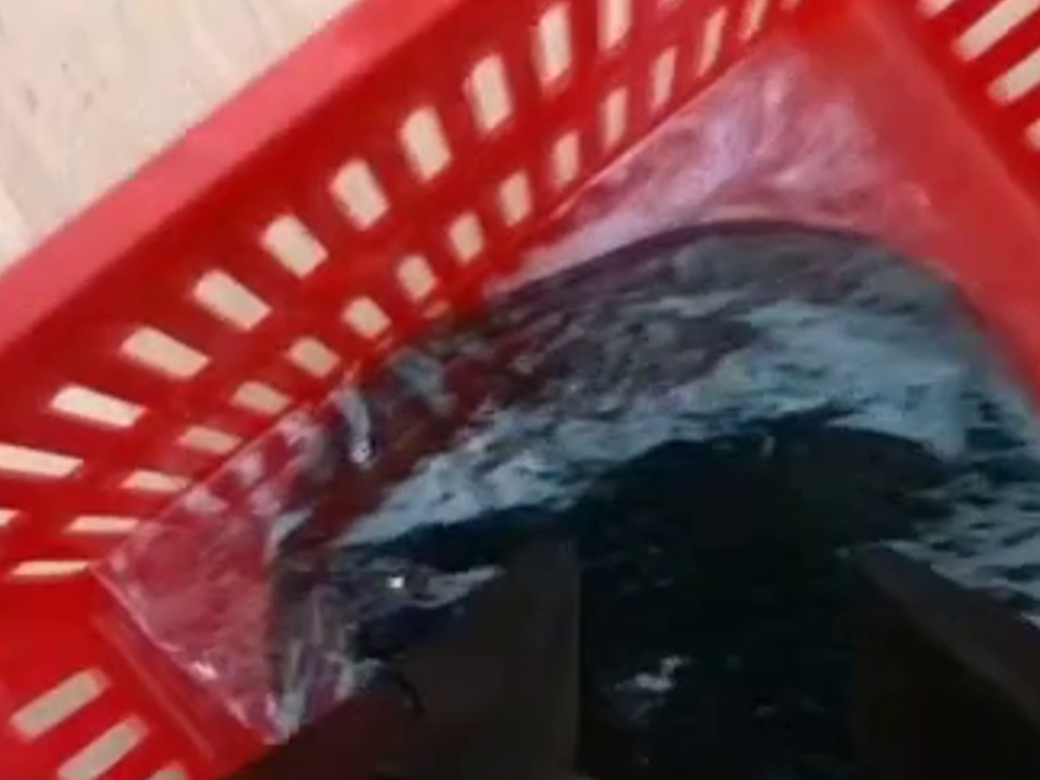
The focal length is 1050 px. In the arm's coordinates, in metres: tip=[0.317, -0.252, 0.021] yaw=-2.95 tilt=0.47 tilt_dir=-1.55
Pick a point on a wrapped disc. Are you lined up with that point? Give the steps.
Wrapped disc: at (691, 476)
Spot straight below the gripper: (683, 580)
Gap right in the picture ≈ 0.000 m
Gap up in the picture ≈ 0.012 m
Picture right, in the arm's axes = (cos(yaw), sin(yaw)) = (cos(-2.95), sin(-2.95)) = (-0.982, -0.190)
Picture up, in the arm's axes = (-sin(yaw), cos(yaw)) = (0.190, -0.982)
Move = gap right × picture right + gap up × picture up = 0.000 × (-0.982, -0.190) + 0.012 × (0.190, -0.982) = (0.002, -0.012) m
Target = tip + move = (0.317, -0.252) + (0.002, -0.012) = (0.319, -0.264) m
Distance to move = √(0.002² + (-0.012)²) = 0.012 m
Lined up (within 0.02 m)? 0.012 < 0.02, so yes
